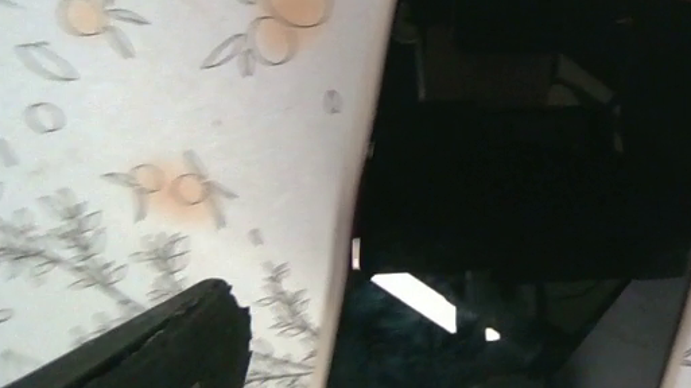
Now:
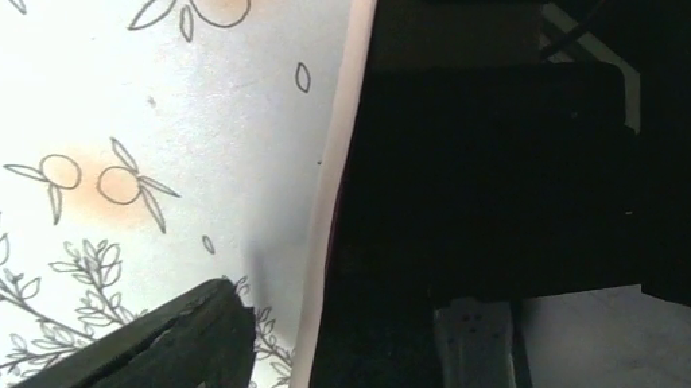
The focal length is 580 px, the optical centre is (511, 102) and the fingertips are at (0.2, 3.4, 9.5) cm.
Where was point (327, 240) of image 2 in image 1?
[347, 234]
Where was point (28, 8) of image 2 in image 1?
[135, 54]
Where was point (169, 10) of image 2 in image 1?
[232, 53]
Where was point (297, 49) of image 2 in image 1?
[327, 80]
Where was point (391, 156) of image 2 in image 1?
[398, 163]
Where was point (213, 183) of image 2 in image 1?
[261, 187]
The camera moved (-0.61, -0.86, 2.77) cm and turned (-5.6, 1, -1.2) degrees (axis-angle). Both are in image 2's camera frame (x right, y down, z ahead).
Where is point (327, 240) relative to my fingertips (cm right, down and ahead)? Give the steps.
Match in image 1: (347, 234)
Lens distortion: small
Corrected for the turn = (347, 234) rotated by (5.6, -1, 1.2) degrees = (337, 173)
Shift in y = 173 - 240 = -67 px
Pixels from centre = 173 - 102 = 71 px
Depth = (focal length × move down - pixels from centre × move ahead) / shift = (580 × (-0.86) - 71 × 2.77) / (-67) = (-498.8 - 196.67) / (-67) = -695.47 / (-67) = 10.4 cm
Right of the camera = (x - centre x) × depth / focal length = (327 - 511) × 10.4 / 580 = -3.3 cm
Down from the camera = (y - centre y) × depth / focal length = (240 - 102) × 10.4 / 580 = 2.5 cm
From the fingertips = (right, down, depth) - fingertips = (-3.3, 2.5, 10.4) - (0.2, 3.4, 9.5) = (-3.5, -0.9, 0.9) cm
Between the fingers? maybe
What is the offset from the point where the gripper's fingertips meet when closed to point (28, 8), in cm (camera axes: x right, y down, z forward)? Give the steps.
Match in image 1: (135, 54)
Lens distortion: small
Corrected for the turn = (135, 54) rotated by (5.6, -1, 1.2) degrees = (117, -13)
Shift in x = 117 - 28 = 89 px
Pixels from centre = 117 - 511 = -394 px
Depth = (focal length × move right - pixels from centre × move ahead) / shift = (580 × (-0.61) - (-394) × 2.77) / 89 = (-353.8 - (-1091.38)) / 89 = 737.58 / 89 = 8.3 cm
Right of the camera = (x - centre x) × depth / focal length = (28 - 511) × 8.3 / 580 = -6.9 cm
Down from the camera = (y - centre y) × depth / focal length = (8 - 102) × 8.3 / 580 = -1.3 cm
From the fingertips = (right, down, depth) - fingertips = (-6.9, -1.3, 8.3) - (0.2, 3.4, 9.5) = (-7.1, -4.7, -1.2) cm
Between the fingers? no
